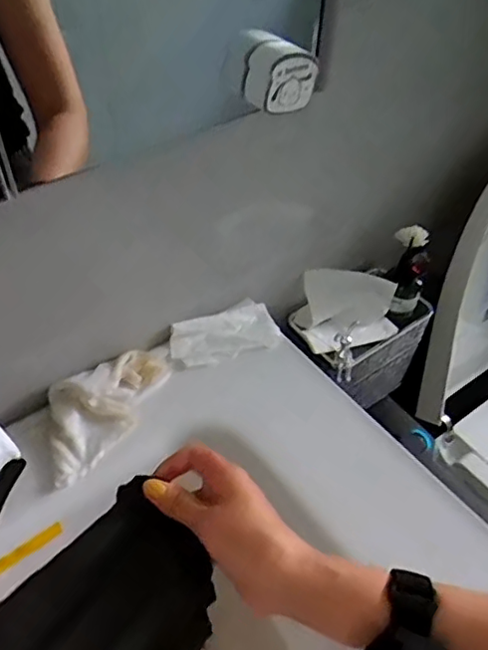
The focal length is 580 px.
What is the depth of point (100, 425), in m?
0.618
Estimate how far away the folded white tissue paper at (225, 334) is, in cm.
72.3
